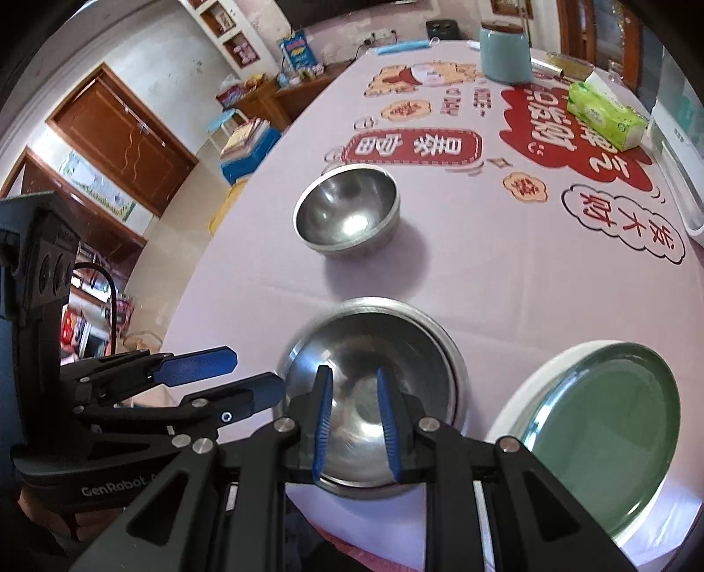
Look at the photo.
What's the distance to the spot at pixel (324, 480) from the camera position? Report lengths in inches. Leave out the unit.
6.0
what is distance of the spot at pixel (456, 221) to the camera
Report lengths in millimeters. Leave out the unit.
265
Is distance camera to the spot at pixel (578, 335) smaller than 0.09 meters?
no
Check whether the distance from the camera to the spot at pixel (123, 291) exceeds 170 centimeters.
yes
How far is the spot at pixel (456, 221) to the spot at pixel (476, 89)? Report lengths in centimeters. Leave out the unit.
35.5
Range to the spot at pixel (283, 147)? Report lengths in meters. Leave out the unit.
0.457
